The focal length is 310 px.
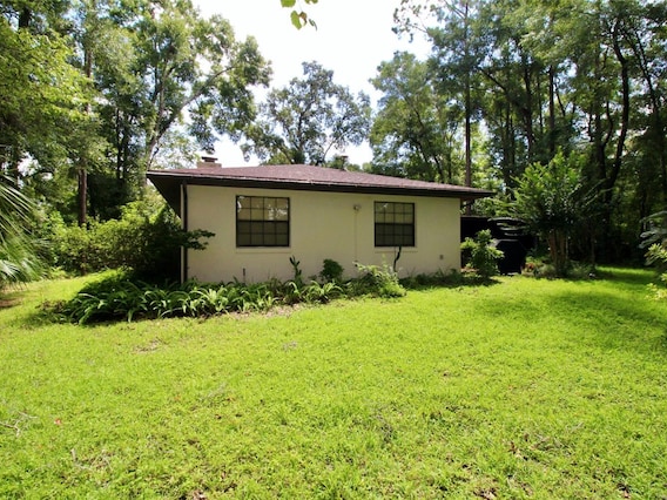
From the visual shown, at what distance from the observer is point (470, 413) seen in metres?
2.62

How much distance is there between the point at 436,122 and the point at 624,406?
77.1 feet

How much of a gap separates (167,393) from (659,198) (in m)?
20.8

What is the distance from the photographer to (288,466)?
2.02 meters

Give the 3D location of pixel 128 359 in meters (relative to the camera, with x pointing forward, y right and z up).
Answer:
(3.59, -2.40, -1.28)

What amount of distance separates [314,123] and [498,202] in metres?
20.8

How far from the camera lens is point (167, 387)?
295 centimetres

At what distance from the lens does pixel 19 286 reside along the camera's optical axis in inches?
265

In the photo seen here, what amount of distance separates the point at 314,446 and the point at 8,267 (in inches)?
231

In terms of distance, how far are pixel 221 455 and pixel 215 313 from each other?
12.2ft

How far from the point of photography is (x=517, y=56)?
668 inches

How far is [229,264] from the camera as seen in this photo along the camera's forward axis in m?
7.44

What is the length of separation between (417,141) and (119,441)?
80.7 feet

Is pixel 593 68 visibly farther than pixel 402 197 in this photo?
Yes

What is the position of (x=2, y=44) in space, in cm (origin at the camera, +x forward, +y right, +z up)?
(603, -657, 409)

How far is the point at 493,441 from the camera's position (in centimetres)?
229

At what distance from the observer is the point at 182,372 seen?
3265 mm

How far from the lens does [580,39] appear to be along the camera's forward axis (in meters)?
11.8

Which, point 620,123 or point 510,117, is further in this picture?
point 510,117

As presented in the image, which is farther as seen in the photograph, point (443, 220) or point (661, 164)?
point (661, 164)

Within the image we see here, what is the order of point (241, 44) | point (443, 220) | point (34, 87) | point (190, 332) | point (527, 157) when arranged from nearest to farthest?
point (190, 332) → point (34, 87) → point (443, 220) → point (527, 157) → point (241, 44)

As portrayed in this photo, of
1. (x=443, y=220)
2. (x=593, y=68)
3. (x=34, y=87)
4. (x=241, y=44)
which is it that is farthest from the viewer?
(x=241, y=44)

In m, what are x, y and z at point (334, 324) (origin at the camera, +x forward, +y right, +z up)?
(4.91, 0.00, -1.17)
